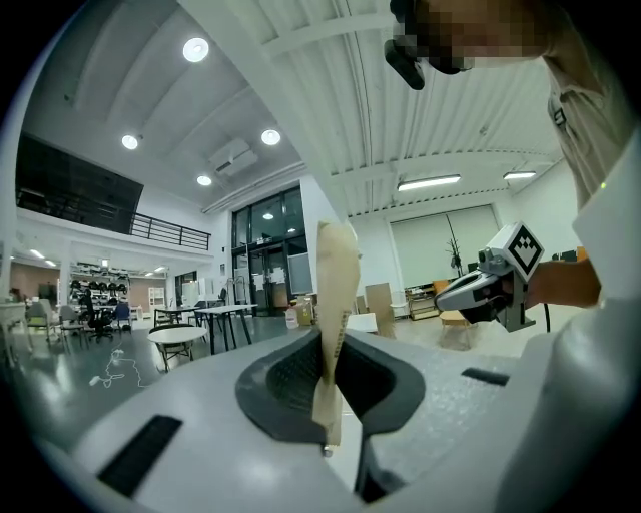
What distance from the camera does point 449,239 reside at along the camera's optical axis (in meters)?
3.489

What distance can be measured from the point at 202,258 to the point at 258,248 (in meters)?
2.637

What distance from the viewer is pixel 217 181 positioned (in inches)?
198.71

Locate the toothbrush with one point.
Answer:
(335, 290)

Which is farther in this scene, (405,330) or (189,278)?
(189,278)

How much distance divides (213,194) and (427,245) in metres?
8.607

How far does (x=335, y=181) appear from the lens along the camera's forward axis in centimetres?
233.7

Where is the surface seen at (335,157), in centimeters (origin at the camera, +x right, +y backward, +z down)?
(17.8, -192.8, -138.0)

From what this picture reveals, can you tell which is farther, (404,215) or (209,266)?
(209,266)

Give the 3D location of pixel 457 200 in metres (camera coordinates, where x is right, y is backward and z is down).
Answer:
(3.873, -3.365, -1.559)

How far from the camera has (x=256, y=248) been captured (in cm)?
545.9

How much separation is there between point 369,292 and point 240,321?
413.4 cm

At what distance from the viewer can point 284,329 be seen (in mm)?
3341

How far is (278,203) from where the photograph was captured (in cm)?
557.2

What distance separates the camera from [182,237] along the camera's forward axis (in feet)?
15.568

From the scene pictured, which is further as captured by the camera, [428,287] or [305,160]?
[428,287]

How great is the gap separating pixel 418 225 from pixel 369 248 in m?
1.574

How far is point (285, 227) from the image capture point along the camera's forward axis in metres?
5.258
